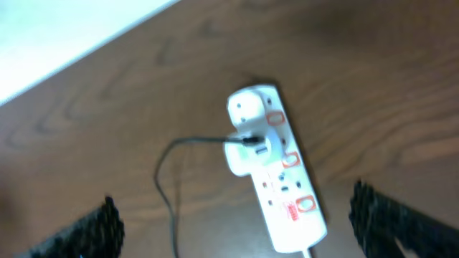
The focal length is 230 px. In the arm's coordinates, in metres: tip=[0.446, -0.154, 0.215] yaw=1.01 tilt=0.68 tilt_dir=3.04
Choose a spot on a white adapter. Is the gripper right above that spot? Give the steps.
White adapter: pixel (270, 160)
Where the gripper would land: (284, 183)
Offset right in the picture ≈ -0.012 m
Offset up in the picture ≈ 0.026 m
Picture right, in the arm's axes = (cos(yaw), sin(yaw)) = (cos(1.01), sin(1.01)) = (0.532, 0.847)
Picture up, in the arm's axes = (-sin(yaw), cos(yaw)) = (-0.847, 0.532)
Move = offset right × picture right + offset up × picture up = -0.012 × (0.532, 0.847) + 0.026 × (-0.847, 0.532) = (-0.028, 0.004) m
Goal = tip + move = (0.446, -0.154) + (-0.028, 0.004) = (0.418, -0.150) m
Distance to move = √((-0.028)² + 0.004²) = 0.028 m
Lined up (within 0.02 m)? 0.028 ≥ 0.02, so no
